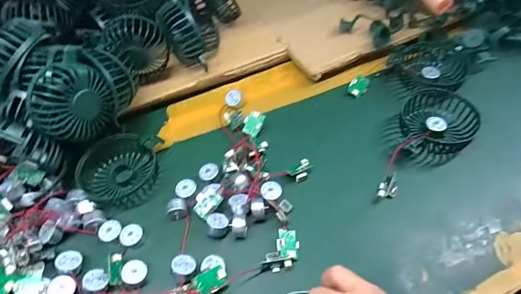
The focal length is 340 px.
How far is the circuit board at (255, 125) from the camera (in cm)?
43.5
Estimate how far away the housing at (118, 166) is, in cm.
40.7
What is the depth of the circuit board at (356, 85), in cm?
47.7
